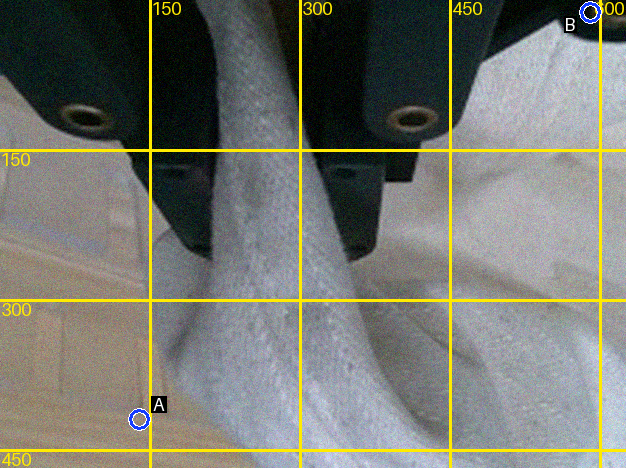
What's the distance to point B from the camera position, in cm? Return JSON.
{"answer_cm": 6.1}
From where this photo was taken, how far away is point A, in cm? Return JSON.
{"answer_cm": 33.4}
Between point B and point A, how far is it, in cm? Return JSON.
{"answer_cm": 32.4}
